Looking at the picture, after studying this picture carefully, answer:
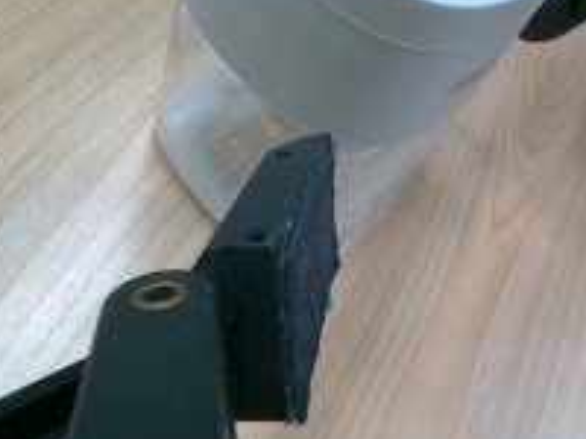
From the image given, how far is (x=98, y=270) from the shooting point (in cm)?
19.0

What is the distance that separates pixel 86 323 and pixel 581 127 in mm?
218

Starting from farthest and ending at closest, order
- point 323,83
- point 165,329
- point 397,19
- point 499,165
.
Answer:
point 499,165 > point 323,83 > point 397,19 > point 165,329

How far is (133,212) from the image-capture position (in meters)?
0.201

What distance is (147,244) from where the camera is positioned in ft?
0.647

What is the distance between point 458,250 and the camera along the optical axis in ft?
0.735

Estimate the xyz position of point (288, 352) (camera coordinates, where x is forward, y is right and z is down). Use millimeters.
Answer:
(77, 0, 15)

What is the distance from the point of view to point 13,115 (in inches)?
8.12

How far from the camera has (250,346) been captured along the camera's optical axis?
0.253ft

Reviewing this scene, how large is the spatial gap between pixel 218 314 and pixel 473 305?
0.161 meters

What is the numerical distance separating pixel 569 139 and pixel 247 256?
0.775 feet

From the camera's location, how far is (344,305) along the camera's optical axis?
20.3cm

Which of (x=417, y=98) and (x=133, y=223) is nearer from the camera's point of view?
(x=417, y=98)

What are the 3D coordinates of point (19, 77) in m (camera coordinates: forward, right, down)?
(0.213, -0.083, -0.045)

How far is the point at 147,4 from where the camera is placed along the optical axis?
0.240 m

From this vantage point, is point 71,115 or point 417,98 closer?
point 417,98

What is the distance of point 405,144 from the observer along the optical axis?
163 millimetres

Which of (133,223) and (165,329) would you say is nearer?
(165,329)

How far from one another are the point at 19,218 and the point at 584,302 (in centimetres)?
19.0

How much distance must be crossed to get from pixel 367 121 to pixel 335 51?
0.060 feet

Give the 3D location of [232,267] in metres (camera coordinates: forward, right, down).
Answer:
(0.075, -0.006, 0.005)

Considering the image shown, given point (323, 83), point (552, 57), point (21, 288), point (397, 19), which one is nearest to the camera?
point (397, 19)

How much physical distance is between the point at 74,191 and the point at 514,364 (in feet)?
0.487
